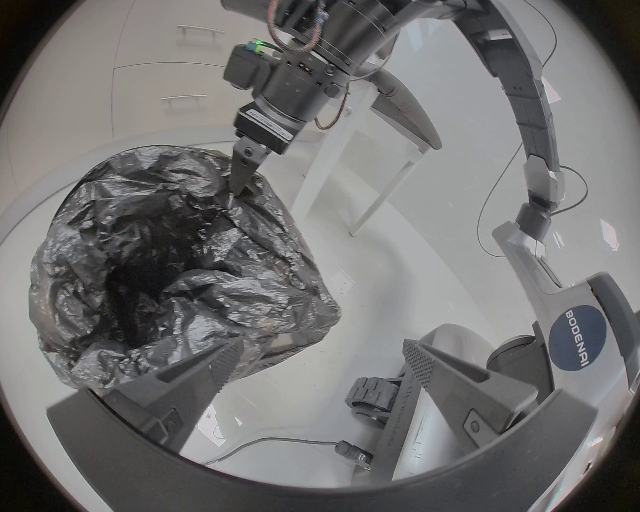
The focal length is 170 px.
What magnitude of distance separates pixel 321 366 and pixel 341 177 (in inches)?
39.53

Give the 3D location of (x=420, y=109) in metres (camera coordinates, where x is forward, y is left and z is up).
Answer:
(0.213, -0.175, 0.253)

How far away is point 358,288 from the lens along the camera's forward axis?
1.770 feet

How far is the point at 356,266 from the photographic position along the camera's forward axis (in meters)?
0.594

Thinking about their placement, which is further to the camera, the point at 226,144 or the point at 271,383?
the point at 226,144

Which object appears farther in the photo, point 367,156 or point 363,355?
point 367,156

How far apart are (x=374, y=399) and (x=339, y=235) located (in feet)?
1.722

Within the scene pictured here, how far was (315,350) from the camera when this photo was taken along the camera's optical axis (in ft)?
1.190

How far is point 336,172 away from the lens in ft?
3.319

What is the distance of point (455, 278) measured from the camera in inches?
41.71

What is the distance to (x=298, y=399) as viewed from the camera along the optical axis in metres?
0.282

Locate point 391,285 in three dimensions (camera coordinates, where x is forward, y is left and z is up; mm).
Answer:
(638, -282, -114)

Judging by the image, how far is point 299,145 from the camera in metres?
1.000

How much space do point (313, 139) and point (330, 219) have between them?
32.39 inches

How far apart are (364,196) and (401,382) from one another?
0.968m

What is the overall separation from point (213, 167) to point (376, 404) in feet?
1.367

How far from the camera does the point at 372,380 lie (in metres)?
0.280

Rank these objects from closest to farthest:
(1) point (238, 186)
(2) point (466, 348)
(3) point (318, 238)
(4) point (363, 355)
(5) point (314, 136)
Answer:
1. (1) point (238, 186)
2. (2) point (466, 348)
3. (4) point (363, 355)
4. (3) point (318, 238)
5. (5) point (314, 136)

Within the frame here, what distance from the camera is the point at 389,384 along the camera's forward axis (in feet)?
0.848

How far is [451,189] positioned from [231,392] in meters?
1.340

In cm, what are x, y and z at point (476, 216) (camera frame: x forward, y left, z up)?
(83.5, -99.4, 25.2)

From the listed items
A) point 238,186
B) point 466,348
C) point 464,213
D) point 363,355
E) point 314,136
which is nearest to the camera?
point 238,186

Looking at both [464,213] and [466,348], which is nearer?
[466,348]
